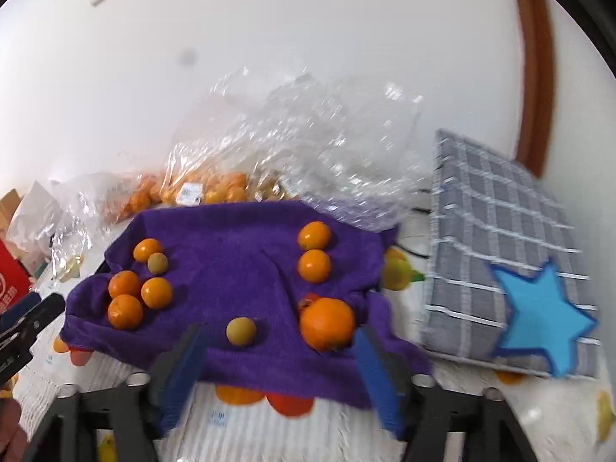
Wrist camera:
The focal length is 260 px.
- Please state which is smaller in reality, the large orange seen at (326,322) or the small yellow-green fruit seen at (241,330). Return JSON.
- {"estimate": "small yellow-green fruit"}
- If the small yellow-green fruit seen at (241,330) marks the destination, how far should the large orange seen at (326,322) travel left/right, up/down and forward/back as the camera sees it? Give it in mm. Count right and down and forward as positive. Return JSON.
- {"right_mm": -66, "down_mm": 13, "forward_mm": 25}
